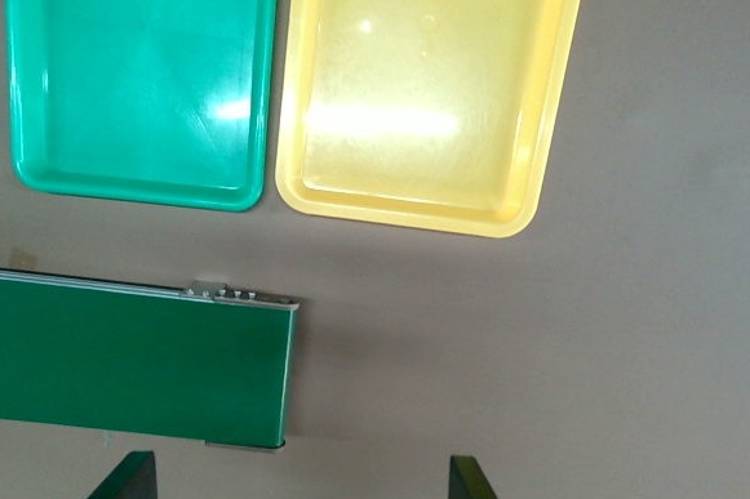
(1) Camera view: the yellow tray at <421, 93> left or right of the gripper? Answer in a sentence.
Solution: Aligning the TCP with the yellow tray at <421, 93> requires a shift to the right.
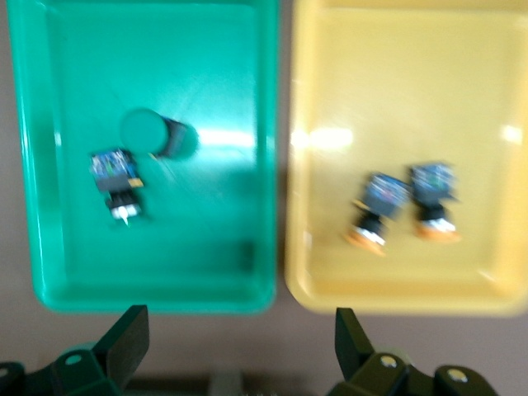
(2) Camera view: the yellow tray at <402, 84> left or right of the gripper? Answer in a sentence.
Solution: Aligning the TCP with the yellow tray at <402, 84> requires a shift to the right.
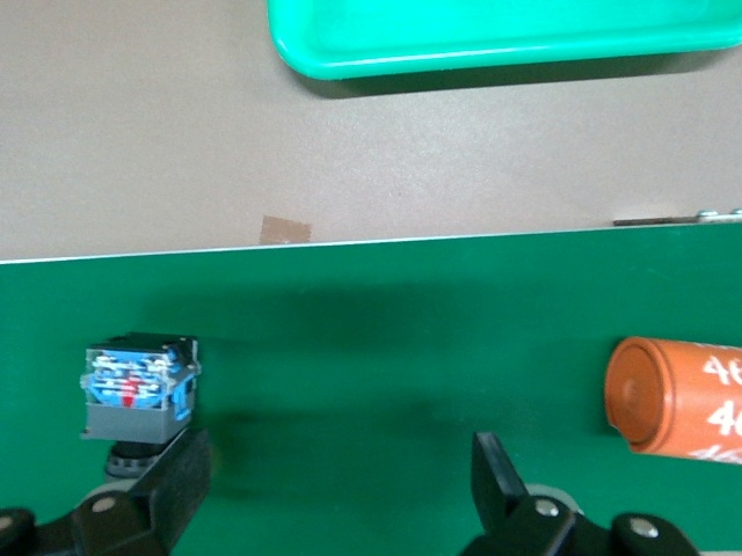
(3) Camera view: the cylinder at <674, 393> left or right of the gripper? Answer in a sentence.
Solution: Aligning the TCP with the cylinder at <674, 393> requires a shift to the right.
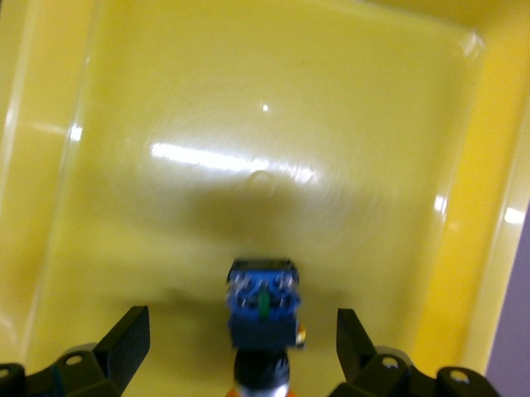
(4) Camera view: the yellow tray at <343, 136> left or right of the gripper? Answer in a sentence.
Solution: Aligning the TCP with the yellow tray at <343, 136> requires a shift to the right.
